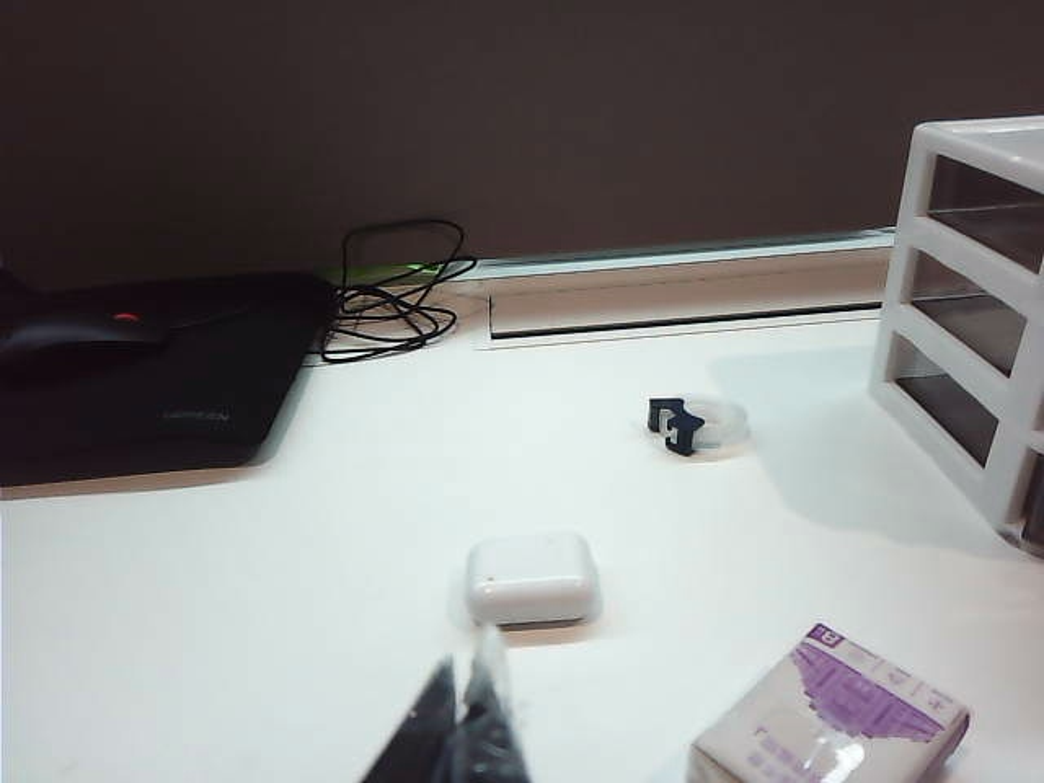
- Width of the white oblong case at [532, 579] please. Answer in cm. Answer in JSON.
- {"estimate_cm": 3.9}
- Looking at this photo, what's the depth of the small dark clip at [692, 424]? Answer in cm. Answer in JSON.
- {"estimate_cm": 41.4}
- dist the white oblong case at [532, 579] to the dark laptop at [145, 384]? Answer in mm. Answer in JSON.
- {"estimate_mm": 309}
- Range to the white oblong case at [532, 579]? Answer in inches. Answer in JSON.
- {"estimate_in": 12.1}
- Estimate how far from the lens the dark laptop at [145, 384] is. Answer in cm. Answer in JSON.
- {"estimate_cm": 47.4}
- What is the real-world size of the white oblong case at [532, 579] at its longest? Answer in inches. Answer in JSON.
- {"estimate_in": 2.2}
